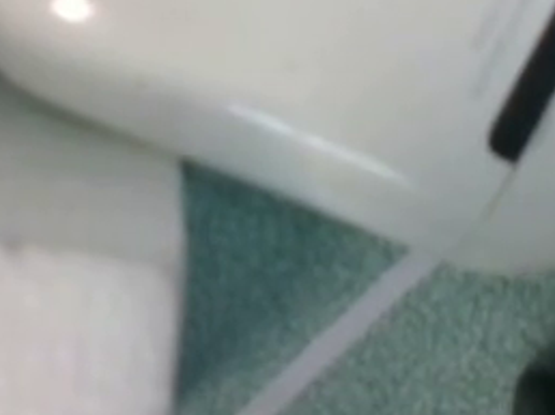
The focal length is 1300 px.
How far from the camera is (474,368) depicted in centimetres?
11.4

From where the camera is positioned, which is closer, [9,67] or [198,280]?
[9,67]

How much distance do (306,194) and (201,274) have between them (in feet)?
0.082

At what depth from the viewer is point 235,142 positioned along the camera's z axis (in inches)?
3.28

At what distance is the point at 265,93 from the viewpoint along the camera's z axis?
0.080 m

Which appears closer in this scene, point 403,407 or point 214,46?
point 214,46

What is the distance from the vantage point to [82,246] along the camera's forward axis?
0.248 ft

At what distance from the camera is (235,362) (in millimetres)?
113

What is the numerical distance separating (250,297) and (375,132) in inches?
1.27

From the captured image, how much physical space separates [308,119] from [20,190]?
1.8 cm

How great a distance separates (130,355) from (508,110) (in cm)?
2.8

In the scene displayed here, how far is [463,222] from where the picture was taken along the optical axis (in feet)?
0.282

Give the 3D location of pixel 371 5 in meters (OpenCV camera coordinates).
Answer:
(0.006, -0.012, 0.078)

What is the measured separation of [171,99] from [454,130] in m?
0.018

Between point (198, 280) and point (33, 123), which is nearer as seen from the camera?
point (33, 123)

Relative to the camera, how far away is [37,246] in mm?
75

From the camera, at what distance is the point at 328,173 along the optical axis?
8.4cm

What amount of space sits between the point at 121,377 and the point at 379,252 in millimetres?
37

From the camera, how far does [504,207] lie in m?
0.085

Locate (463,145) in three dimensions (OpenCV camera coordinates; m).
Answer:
(0.012, -0.004, 0.083)

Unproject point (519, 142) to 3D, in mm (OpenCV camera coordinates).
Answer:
(15, -4, 83)
